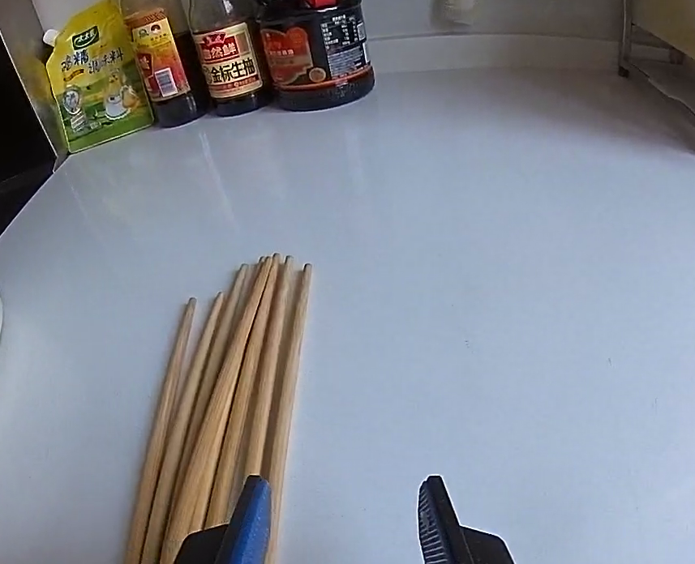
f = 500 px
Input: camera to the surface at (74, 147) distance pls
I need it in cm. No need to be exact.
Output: 55 centimetres
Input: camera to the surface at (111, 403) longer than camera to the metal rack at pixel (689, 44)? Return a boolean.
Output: false
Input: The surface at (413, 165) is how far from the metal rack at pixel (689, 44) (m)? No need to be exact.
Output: 0.29 metres
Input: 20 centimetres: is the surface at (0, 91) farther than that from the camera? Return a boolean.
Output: true
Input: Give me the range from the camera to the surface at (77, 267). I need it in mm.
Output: 332 millimetres
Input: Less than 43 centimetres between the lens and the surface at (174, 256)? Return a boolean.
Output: true
